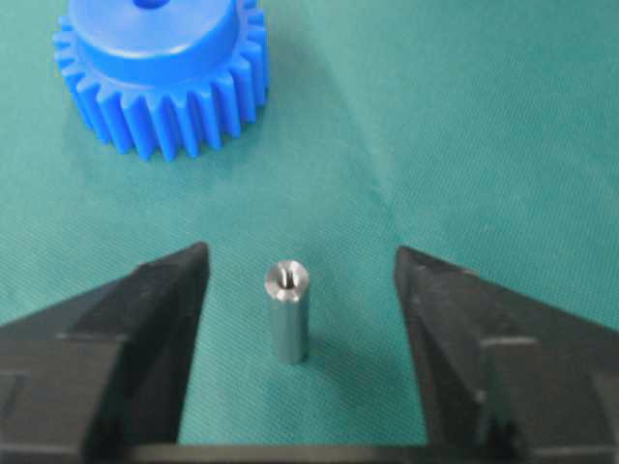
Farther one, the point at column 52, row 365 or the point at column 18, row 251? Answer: point at column 18, row 251
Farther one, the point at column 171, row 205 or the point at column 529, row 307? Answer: point at column 171, row 205
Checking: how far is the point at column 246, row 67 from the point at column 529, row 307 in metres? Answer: 0.152
